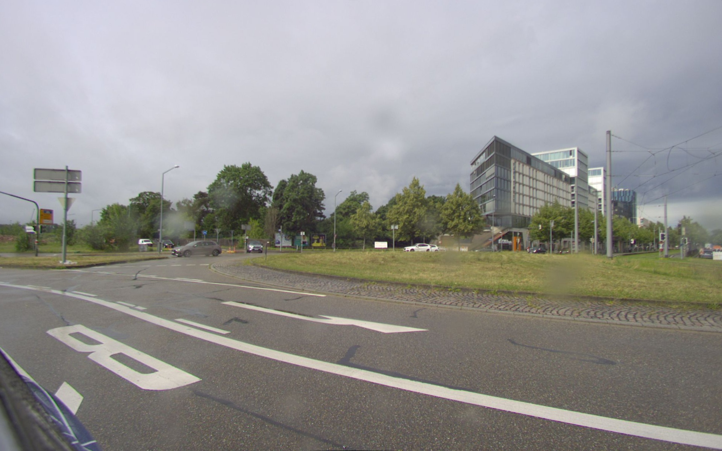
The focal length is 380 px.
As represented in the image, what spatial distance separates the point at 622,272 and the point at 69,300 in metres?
19.7

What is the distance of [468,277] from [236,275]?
8.66 m

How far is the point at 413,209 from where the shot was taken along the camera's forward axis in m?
67.9

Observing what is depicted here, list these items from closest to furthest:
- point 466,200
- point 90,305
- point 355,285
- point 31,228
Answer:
1. point 90,305
2. point 355,285
3. point 31,228
4. point 466,200

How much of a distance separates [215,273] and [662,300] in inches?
585

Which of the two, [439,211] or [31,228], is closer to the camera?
[31,228]

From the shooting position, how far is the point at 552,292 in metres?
8.86

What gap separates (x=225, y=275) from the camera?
14.7 m

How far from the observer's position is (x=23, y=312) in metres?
7.57

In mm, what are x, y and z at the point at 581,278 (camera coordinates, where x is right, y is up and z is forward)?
(7458, -1737, 12356)

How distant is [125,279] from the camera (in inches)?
574

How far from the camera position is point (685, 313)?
23.1ft

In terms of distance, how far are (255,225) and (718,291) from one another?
7647 cm

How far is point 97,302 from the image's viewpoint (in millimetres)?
8785

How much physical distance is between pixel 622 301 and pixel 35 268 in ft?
78.1

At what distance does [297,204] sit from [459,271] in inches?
2370

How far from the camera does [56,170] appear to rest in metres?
19.4

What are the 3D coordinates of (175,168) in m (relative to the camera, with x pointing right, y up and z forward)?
(-21.48, 6.51, 44.85)

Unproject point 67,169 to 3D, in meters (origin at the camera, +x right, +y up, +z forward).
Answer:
(-14.95, 2.75, 19.51)

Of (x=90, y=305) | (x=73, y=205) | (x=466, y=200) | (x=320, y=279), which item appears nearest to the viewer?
(x=90, y=305)

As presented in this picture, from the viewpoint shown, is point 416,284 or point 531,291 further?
point 416,284

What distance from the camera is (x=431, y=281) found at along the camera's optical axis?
11039 mm

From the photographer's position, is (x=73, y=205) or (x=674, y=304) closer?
(x=674, y=304)
